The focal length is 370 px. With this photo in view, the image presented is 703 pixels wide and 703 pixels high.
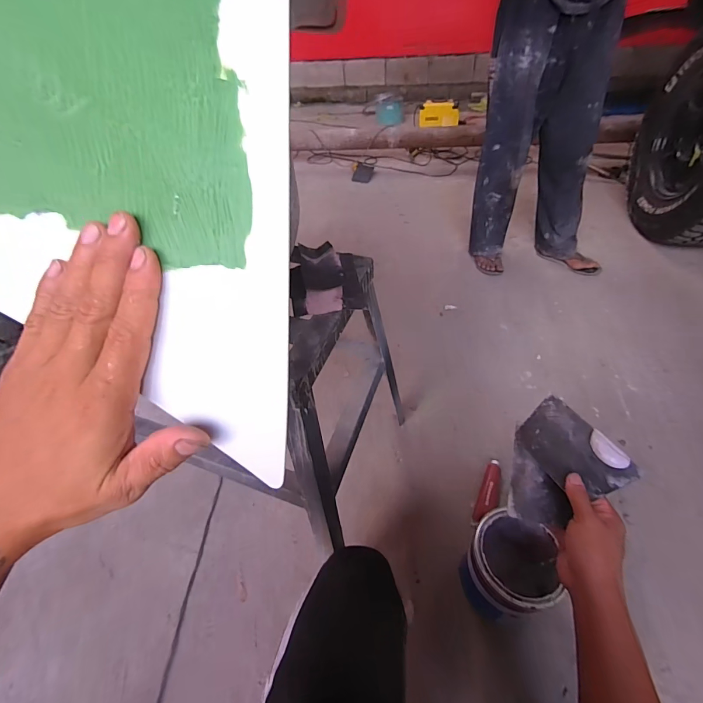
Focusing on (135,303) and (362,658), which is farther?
(362,658)

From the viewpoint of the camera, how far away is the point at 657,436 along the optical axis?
3.166 feet

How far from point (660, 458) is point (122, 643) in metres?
1.320

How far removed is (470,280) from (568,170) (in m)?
0.502

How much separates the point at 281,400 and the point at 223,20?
7.26 inches

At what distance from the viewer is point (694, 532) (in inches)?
33.08

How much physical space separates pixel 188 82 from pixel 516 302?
4.608 ft

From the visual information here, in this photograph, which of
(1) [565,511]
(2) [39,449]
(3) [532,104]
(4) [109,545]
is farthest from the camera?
(3) [532,104]

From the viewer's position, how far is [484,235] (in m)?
1.578

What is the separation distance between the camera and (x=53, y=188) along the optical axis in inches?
8.09

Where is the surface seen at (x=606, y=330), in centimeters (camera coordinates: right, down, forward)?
(92.0, -7.7, 131.9)

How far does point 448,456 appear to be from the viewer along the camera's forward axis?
101.4 cm

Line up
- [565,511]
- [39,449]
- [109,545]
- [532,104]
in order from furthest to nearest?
[532,104] → [109,545] → [565,511] → [39,449]

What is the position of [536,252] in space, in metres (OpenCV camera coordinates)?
(0.835, -0.447, 1.652)

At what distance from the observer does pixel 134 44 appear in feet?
0.607

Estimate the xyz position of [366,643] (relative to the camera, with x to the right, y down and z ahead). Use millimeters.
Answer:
(23, 438, 549)

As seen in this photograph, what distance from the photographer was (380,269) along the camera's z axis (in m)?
1.583

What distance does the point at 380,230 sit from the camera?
1789 mm

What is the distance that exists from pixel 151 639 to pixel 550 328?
1.387 metres

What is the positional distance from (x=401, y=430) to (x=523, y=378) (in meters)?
0.447

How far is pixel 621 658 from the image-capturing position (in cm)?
35.0

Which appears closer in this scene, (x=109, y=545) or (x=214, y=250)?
(x=214, y=250)

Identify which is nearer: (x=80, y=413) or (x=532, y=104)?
(x=80, y=413)
